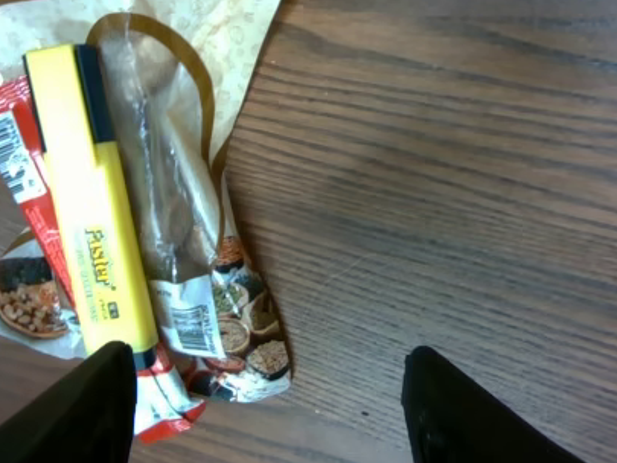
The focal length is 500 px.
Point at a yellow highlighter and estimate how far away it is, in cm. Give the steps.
Position in the image: (81, 153)
Endpoints: (57, 215), (128, 200)
Span in the image = √((128 - 57)² + (215 - 200)²) = 73 px
Actual span ≈ 2.4 cm
Distance from the camera = focal length × actual span / span in the image = 500 × 2.4 / 73 = 16.4 cm
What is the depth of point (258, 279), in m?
0.201
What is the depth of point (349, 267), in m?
0.189
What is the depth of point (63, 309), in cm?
21.6
